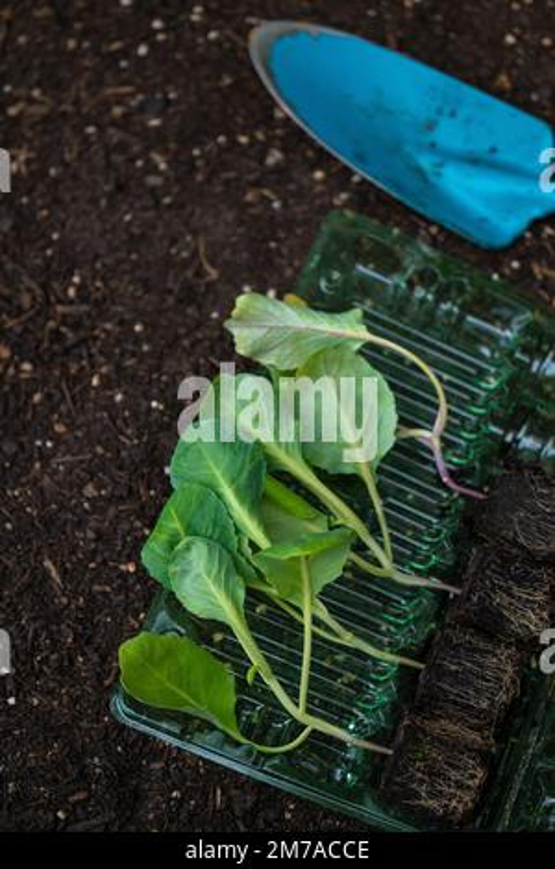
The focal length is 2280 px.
Range to the clump of soil at 433,773 (centimetres)?
Answer:
About 98 centimetres.
So how far away from us is the broad green leaf at 289,331 in this picture (centimetres)?
Answer:
About 101 centimetres.
does the point at 413,196 sit closer to the lens than the pale green stem at 337,629 does
Answer:
Nope.
Report the depth value at the point at 365,501. Give it in centimetres.
Answer:
About 105 centimetres.
How far does the point at 126,581 lie from the point of view of this shot (centimetres)?
Answer:
About 109 centimetres.
